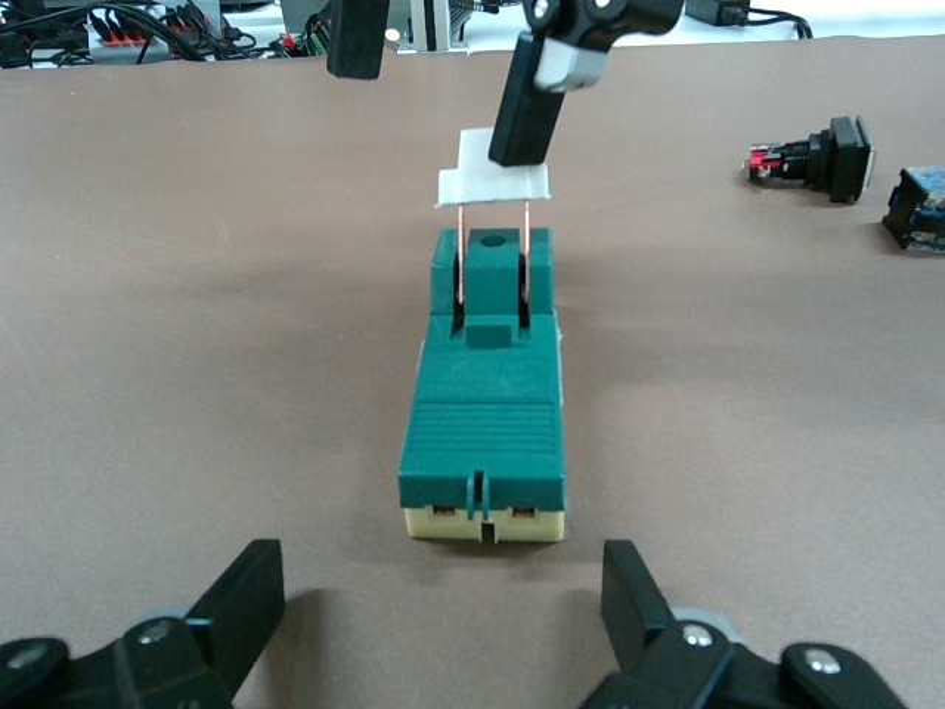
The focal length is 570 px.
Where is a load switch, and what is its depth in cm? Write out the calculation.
Location: (483, 401)
Endpoints: (415, 384), (561, 384)
Span in pixels = 561 - 415 = 146 px
Real span ≈ 4.4 cm
Distance from the camera = focal length × real span / span in pixels = 570 × 4.4 / 146 = 17.2 cm
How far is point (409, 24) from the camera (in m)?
0.637
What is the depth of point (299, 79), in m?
0.589
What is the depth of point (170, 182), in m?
0.382
